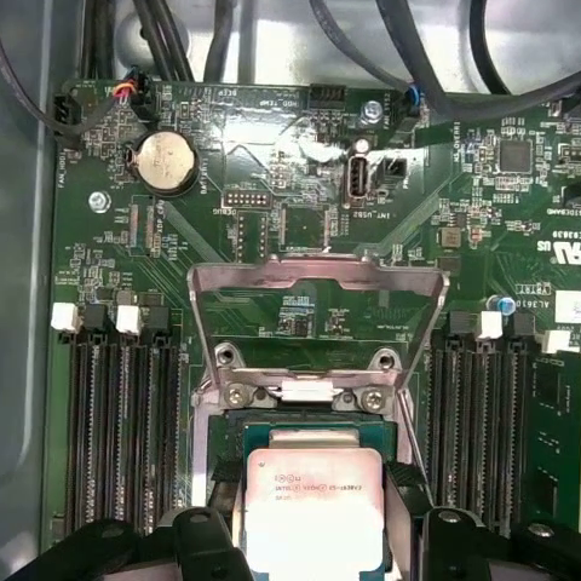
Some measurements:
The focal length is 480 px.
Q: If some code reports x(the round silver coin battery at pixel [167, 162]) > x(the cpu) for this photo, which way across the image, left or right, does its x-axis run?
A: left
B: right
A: A
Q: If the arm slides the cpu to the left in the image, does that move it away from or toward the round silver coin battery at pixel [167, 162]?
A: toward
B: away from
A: A
